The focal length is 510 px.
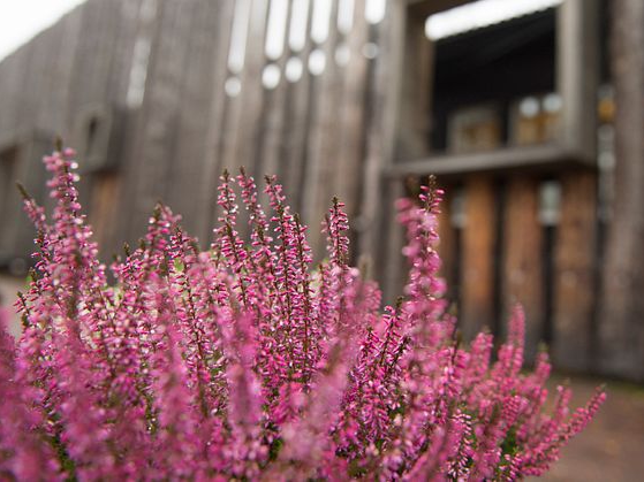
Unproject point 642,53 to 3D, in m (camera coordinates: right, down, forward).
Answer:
(2.65, -1.55, 4.09)

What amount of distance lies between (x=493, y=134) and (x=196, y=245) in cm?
795

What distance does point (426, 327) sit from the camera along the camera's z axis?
0.70 metres

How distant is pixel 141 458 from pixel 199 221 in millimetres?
5976

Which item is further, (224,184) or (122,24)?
(122,24)

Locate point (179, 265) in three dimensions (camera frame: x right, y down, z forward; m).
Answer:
(-0.31, 0.05, 1.15)

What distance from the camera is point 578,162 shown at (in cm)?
388

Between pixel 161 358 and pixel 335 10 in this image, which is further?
pixel 335 10

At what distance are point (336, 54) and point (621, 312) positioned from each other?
12.7 feet

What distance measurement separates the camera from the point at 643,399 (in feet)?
11.8

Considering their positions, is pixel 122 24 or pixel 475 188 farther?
pixel 122 24

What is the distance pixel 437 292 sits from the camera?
0.72 meters

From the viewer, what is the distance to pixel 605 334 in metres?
3.91

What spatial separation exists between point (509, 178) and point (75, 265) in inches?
175

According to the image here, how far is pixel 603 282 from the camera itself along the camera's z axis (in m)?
3.99

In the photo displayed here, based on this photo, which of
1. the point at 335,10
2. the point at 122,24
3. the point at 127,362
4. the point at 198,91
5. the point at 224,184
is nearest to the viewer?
the point at 127,362

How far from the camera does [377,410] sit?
31.7 inches

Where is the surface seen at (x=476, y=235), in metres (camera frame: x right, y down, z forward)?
(1.46, -0.05, 4.77)

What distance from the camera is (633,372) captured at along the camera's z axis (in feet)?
12.4

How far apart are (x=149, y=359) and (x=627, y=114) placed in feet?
14.4

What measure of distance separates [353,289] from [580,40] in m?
4.02

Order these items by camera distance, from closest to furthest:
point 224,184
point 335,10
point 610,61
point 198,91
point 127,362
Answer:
point 127,362, point 224,184, point 610,61, point 335,10, point 198,91

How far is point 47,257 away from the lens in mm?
1024
